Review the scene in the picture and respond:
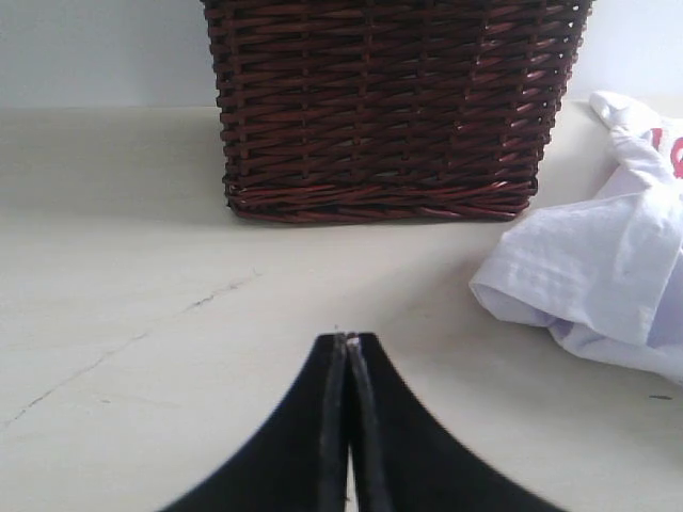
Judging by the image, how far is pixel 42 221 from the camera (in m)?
0.440

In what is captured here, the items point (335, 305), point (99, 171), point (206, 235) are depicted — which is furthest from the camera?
point (99, 171)

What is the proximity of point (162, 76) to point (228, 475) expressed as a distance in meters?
0.626

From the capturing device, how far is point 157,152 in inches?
21.69

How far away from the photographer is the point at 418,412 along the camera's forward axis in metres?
0.083

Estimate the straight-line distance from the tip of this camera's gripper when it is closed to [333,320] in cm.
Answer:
24.7

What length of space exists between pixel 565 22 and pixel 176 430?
379 millimetres

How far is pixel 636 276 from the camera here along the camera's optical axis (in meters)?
0.308

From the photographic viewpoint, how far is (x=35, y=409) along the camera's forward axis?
29.6 cm

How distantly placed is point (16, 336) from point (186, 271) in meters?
0.114

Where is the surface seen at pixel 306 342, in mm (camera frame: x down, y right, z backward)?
(73, -22, -346)

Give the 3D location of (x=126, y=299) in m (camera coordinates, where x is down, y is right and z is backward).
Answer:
(0.047, -0.150, -0.371)

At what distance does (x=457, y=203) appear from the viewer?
467 mm

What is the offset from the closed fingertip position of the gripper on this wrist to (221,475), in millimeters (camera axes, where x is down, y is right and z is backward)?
(-1, -17, 53)

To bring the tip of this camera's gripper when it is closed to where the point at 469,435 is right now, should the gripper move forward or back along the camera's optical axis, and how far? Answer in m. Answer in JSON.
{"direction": "forward", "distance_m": 0.178}

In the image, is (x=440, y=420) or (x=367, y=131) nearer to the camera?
(x=440, y=420)

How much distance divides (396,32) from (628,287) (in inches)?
8.70

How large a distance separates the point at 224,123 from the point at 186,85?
26.3 cm

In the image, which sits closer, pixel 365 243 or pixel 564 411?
pixel 564 411

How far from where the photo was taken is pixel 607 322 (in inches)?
12.43

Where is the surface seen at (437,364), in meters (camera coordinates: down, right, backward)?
(0.085, 0.062, -0.338)

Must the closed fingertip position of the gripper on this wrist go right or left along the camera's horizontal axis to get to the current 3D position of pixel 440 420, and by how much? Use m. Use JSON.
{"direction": "right", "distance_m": 0.056}

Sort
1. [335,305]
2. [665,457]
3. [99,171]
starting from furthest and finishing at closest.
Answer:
[99,171] → [335,305] → [665,457]

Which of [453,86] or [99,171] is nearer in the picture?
[453,86]

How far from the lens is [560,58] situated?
1.338ft

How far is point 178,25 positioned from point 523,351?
494 millimetres

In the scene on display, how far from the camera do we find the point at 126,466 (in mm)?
272
